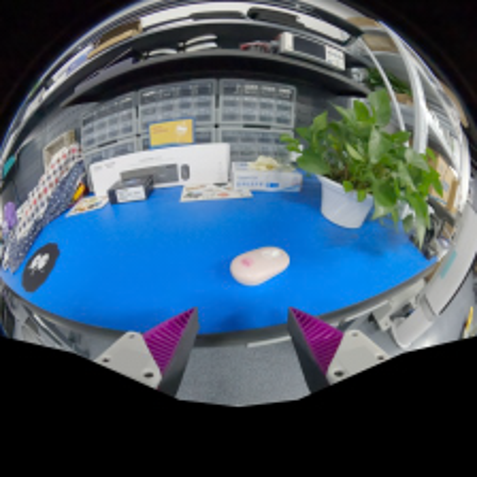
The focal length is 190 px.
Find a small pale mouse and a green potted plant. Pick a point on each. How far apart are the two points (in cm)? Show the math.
Small pale mouse: pixel (258, 265), depth ≈ 26.8 cm
Green potted plant: pixel (358, 165), depth ≈ 29.1 cm
Difference across the image ≈ 27.8 cm
Depth difference = 29.1 − 26.8 = 2.3 cm
Straight-line distance = √(difference across the image² + depth difference²) = √(27.8² + 2.3²) = 27.9 cm
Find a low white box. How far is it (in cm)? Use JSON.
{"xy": [243, 175], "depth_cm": 54.2}
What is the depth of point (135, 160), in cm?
52.4
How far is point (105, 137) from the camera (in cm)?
49.5
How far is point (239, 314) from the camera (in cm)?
23.3
